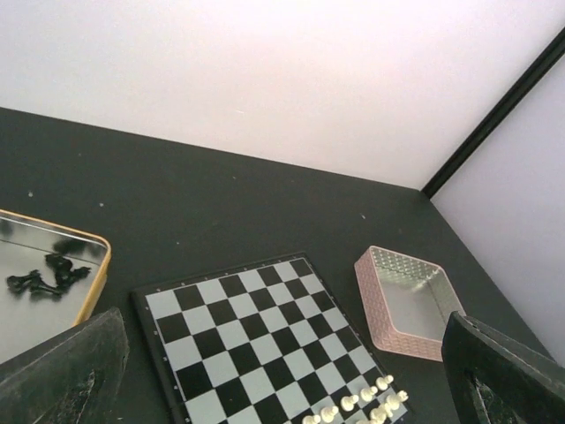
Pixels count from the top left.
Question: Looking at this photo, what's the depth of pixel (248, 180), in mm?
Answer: Maybe 683 mm.

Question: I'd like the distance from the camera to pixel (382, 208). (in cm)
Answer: The depth is 83.0 cm.

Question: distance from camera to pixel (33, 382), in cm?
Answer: Roughly 6.2 cm.

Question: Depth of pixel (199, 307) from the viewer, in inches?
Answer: About 16.7 in.

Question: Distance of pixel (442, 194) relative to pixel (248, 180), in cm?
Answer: Looks like 63.8 cm.

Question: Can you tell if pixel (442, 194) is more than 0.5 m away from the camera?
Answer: yes

